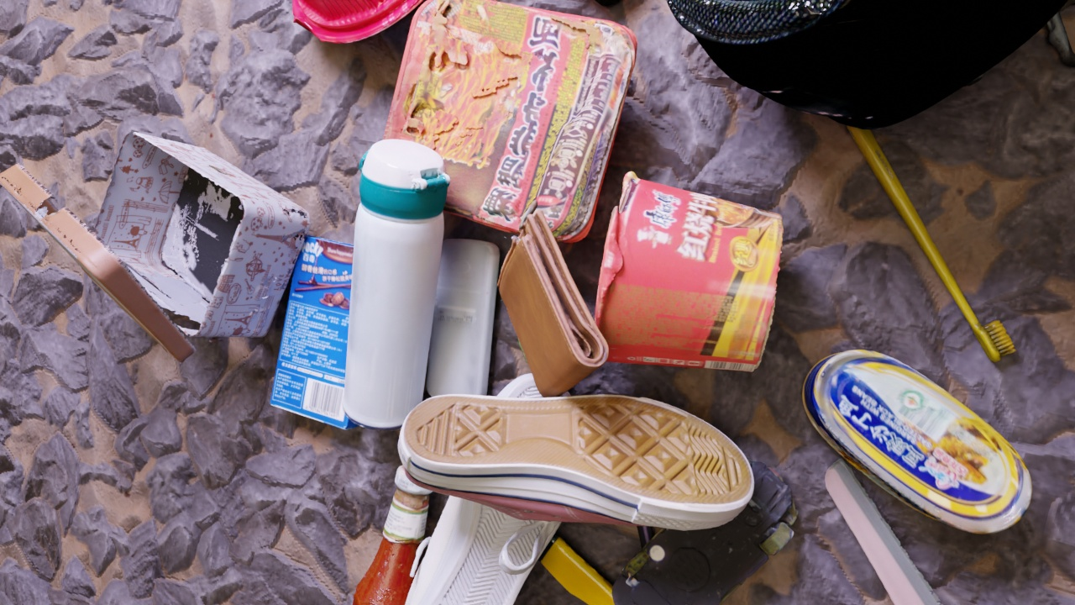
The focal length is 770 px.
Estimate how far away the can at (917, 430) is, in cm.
51.0
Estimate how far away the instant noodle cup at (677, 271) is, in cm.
53.1
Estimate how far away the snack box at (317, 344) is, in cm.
68.2
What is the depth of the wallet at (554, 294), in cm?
52.8
